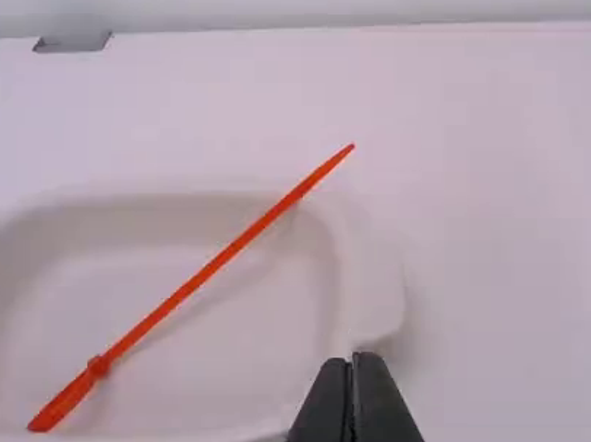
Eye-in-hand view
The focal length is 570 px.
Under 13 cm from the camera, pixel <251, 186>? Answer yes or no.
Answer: no
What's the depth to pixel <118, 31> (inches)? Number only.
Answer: 22.0
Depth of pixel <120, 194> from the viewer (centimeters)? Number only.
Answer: 32.1
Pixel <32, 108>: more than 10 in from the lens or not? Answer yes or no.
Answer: yes
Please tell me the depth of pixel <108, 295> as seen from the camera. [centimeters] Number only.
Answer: 31.7
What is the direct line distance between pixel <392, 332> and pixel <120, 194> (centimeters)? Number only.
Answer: 16.7
